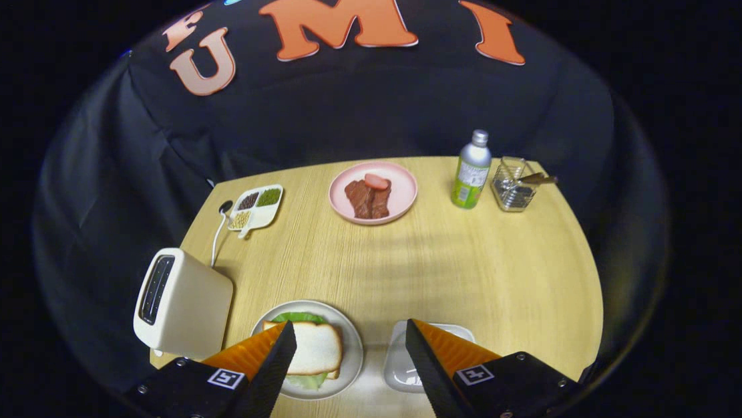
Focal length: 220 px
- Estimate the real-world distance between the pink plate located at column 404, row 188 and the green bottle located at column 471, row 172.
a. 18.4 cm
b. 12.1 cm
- a.
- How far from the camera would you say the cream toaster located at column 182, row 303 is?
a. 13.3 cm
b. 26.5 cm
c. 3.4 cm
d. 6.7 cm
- b.
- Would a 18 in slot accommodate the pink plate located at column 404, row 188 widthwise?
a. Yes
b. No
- a.
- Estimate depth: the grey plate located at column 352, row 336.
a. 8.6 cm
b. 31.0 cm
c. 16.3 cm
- b.
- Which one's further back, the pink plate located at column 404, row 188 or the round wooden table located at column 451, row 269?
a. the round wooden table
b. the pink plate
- b.
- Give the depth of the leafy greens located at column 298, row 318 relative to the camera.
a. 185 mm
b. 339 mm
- b.
